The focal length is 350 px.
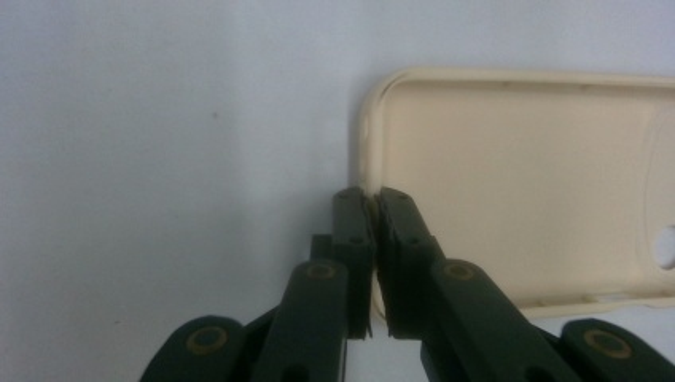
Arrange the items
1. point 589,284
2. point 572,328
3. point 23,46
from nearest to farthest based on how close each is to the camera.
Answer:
point 572,328 < point 23,46 < point 589,284

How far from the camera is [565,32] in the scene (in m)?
0.122

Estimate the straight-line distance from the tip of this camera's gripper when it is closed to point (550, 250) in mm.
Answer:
64

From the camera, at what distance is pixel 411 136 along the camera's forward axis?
0.313 ft

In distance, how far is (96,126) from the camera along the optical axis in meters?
0.094

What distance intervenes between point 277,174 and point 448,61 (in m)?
0.065

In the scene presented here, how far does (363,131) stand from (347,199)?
0.90 inches

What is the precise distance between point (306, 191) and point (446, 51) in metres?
0.065

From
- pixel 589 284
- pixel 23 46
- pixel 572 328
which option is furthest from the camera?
pixel 589 284

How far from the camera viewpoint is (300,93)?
0.105m

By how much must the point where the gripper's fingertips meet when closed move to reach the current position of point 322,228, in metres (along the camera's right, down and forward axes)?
(-0.013, 0.005, -0.002)

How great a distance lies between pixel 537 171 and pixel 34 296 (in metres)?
0.151

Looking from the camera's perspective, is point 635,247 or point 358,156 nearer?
point 358,156

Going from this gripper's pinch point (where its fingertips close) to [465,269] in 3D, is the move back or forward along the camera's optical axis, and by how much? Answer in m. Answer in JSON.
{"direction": "back", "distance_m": 0.044}

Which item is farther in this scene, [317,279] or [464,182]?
[464,182]

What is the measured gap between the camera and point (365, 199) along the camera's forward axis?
0.301ft

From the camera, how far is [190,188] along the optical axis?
101 millimetres

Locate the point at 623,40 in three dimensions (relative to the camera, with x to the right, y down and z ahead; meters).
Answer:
(0.106, -0.056, 0.128)

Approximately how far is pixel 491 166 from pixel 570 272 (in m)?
0.053

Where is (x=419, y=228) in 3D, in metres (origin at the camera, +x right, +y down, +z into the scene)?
(0.018, 0.008, 0.076)

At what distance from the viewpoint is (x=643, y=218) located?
13.5cm

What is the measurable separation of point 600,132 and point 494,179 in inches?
2.09

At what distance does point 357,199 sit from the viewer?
0.088 metres

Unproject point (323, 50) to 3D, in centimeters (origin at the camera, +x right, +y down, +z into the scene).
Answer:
(-0.4, -4.3, 10.5)

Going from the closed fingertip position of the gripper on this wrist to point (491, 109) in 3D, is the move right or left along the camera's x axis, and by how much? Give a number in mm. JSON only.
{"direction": "right", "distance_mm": 36}

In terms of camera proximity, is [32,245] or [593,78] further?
[593,78]

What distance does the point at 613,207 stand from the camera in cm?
12.4
